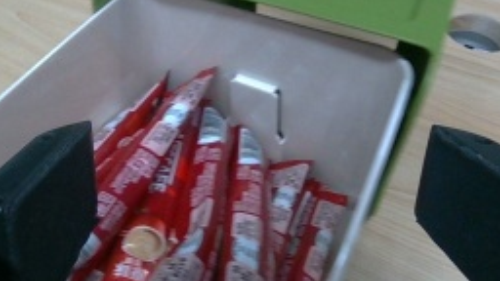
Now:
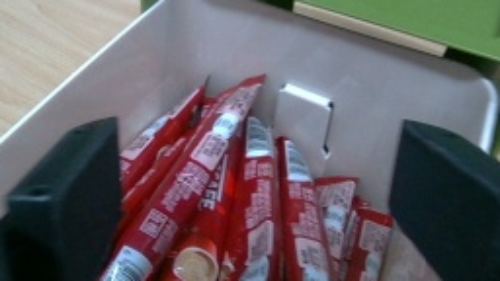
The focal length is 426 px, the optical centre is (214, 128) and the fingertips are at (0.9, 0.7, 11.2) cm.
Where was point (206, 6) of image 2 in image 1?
[156, 6]
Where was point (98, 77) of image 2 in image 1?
[56, 75]
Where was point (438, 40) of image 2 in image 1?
[358, 26]
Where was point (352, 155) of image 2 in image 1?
[306, 139]
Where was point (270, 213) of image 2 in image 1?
[211, 192]
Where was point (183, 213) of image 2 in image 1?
[132, 195]
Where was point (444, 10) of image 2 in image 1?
out of view
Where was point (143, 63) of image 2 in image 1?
[103, 61]
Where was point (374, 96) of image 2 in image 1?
[321, 83]
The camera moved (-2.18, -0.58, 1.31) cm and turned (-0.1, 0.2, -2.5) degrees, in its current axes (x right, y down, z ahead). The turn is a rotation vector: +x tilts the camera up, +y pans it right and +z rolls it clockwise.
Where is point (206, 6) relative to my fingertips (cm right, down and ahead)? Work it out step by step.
In image 1: (156, 6)
Lens distortion: small
With the camera's turn undone = (156, 6) rotated by (0.1, -0.2, 2.5) degrees = (160, 3)
Disparity in x = 160 − 206 = -46 px
Pixels from centre = 160 − 214 = -54 px
Depth = (focal length × move right − pixels from centre × move ahead) ÷ disparity = (426 × (-2.18) − (-54) × 1.31) ÷ (-46) = (-928.68 − (-70.74)) ÷ (-46) = -857.94 ÷ (-46) = 18.7 cm
Right of the camera = (x − centre x) × depth ÷ focal length = (206 − 214) × 18.7 ÷ 426 = -0.4 cm
Down from the camera = (y − centre y) × depth ÷ focal length = (6 − 128) × 18.7 ÷ 426 = -5.4 cm
From the fingertips = (right, down, depth) − fingertips = (-0.4, -5.4, 18.7) − (0.9, 0.7, 11.2) = (-1.3, -6.1, 7.5) cm
Would closing now pinch that exact spot? no
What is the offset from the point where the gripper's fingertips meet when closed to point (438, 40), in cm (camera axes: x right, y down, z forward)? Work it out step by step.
In image 1: (358, 26)
Lens distortion: small
With the camera's turn undone = (358, 26) rotated by (0.1, -0.2, 2.5) degrees = (361, 32)
Disparity in x = 361 − 438 = -77 px
Pixels from centre = 361 − 214 = 147 px
Depth = (focal length × move right − pixels from centre × move ahead) ÷ disparity = (426 × (-2.18) − 147 × 1.31) ÷ (-77) = (-928.68 − 192.57) ÷ (-77) = -1121.25 ÷ (-77) = 14.6 cm
Right of the camera = (x − centre x) × depth ÷ focal length = (438 − 214) × 14.6 ÷ 426 = 7.7 cm
Down from the camera = (y − centre y) × depth ÷ focal length = (40 − 128) × 14.6 ÷ 426 = -3.0 cm
From the fingertips = (right, down, depth) − fingertips = (7.7, -3.0, 14.6) − (0.9, 0.7, 11.2) = (6.8, -3.7, 3.4) cm
Would closing now pinch that exact spot? no
